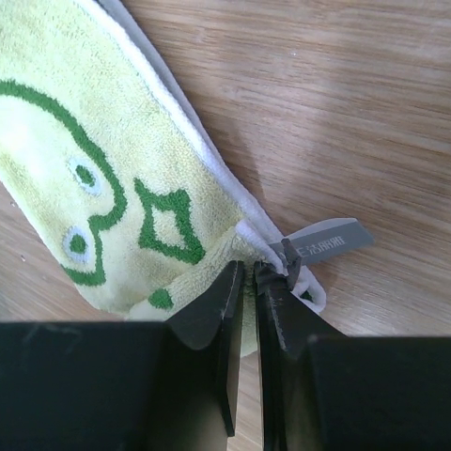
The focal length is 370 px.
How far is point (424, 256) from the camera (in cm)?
11.9
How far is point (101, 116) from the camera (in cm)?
15.3
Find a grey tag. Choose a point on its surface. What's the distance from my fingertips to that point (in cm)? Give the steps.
Where the fingertips would meet: pixel (249, 269), depth ≈ 14.9 cm
Grey tag: pixel (322, 240), depth ≈ 13.5 cm
Ahead = object depth − fingertip depth = 13.5 − 14.9 = -1.4 cm
Right of the fingertips ≈ 2.7 cm
Down from the fingertips ≈ -1.3 cm
Straight-line distance = √(ahead² + right² + down²) = √((-1.4)² + 2.7² + (-1.3)²) = 3.3 cm
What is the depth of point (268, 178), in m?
0.136
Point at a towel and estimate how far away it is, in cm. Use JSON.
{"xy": [111, 166], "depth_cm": 16.1}
